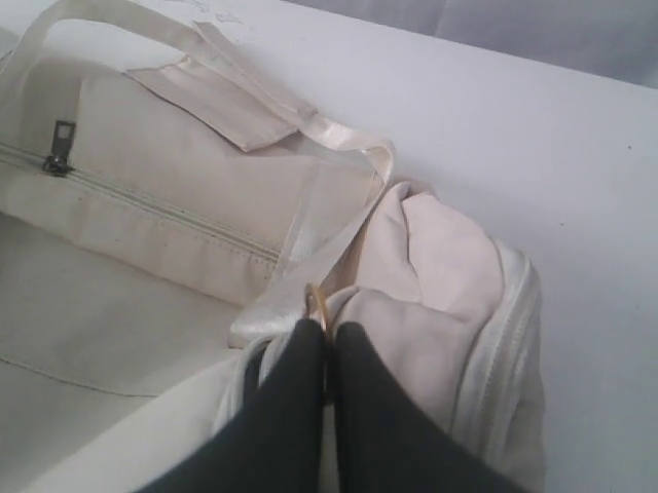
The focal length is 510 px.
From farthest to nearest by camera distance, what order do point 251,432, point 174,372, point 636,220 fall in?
point 636,220
point 174,372
point 251,432

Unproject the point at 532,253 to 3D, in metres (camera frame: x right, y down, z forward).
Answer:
(0.139, 0.019, 0.347)

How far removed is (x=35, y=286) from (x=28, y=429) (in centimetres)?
7.4

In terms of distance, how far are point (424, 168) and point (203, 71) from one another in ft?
0.569

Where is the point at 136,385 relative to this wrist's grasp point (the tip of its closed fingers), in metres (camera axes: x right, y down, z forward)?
(-0.099, 0.051, 0.144)

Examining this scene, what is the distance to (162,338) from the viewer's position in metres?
0.276

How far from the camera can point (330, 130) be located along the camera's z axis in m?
0.350

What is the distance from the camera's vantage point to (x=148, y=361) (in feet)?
0.887

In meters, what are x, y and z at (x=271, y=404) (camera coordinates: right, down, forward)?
(-0.009, 0.028, 0.081)

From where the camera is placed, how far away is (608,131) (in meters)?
0.405

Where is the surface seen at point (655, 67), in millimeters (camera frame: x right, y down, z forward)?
(314, -152, 490)

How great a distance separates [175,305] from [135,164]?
87 millimetres

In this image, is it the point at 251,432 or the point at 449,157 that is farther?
the point at 449,157

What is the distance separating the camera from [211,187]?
299 mm

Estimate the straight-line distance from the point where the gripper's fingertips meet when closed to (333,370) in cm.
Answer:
2.0

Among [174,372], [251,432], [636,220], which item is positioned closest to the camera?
[251,432]

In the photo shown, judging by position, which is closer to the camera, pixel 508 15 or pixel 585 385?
pixel 585 385

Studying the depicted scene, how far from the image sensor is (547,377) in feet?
1.014

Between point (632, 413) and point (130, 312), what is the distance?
29.9 cm

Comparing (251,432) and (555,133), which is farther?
(555,133)

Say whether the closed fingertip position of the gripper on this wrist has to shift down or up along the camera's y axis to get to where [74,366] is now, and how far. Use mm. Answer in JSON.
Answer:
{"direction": "down", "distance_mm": 41}

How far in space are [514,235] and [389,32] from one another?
0.654 ft

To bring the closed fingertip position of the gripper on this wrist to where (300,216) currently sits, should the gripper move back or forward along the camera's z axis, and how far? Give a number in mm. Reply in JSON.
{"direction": "forward", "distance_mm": 175}

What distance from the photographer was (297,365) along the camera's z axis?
0.093 m

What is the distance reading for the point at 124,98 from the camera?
0.318m

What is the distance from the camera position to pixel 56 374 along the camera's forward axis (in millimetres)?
261

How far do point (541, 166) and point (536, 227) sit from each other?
53 mm
